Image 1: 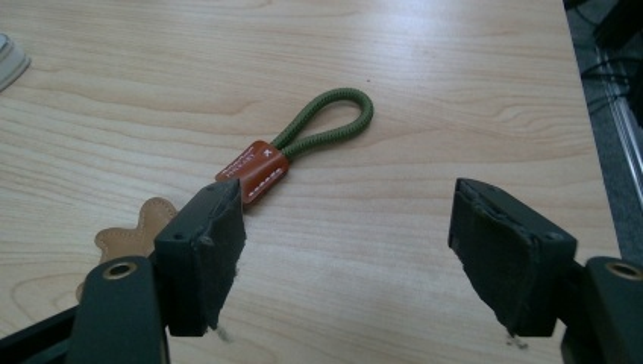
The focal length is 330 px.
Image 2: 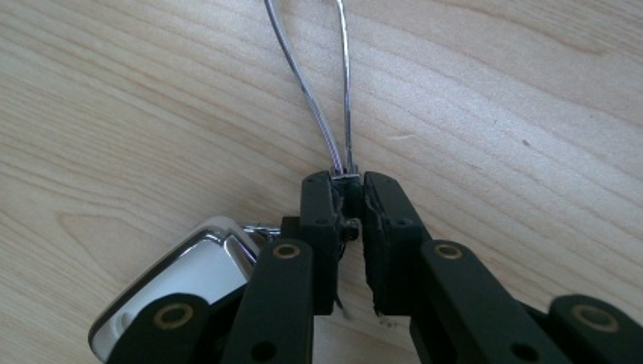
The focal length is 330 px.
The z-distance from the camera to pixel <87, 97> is 12 centimetres.
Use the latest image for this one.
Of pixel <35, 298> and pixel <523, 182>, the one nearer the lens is pixel <523, 182>.
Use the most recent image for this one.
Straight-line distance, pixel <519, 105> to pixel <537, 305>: 7 centimetres.
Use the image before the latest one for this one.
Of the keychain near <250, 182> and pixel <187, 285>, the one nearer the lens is pixel <187, 285>.
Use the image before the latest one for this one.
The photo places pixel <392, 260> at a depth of 16 centimetres.
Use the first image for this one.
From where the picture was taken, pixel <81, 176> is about 18 centimetres away.
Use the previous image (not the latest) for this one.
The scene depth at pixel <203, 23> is 23 centimetres.
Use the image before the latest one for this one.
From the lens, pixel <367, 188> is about 17 centimetres away.
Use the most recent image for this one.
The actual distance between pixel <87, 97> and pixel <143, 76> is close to 2 centimetres.
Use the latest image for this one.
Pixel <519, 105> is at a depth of 11 centimetres.
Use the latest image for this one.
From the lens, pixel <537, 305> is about 11 centimetres away.
